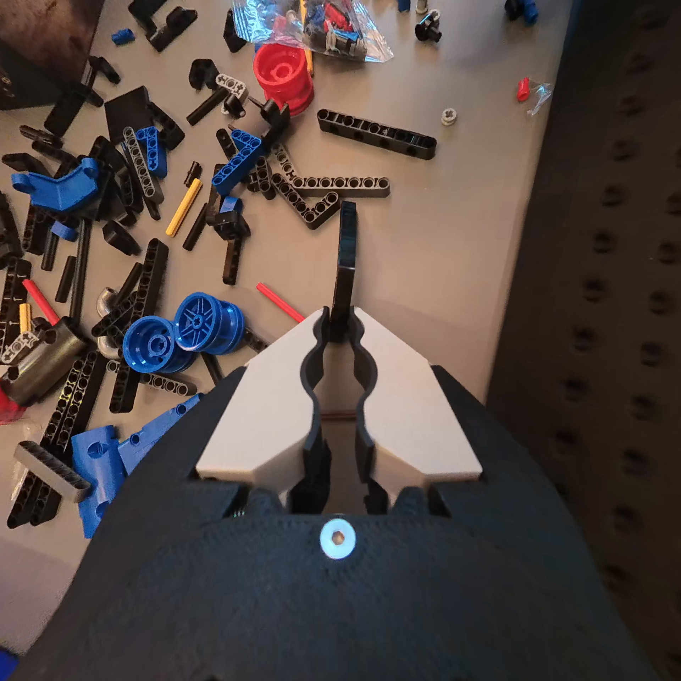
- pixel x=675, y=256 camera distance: 4.6 inches
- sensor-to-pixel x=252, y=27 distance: 5.6 inches
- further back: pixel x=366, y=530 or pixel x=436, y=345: pixel x=436, y=345
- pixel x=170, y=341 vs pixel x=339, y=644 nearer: pixel x=339, y=644
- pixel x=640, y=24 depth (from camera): 5.1 inches
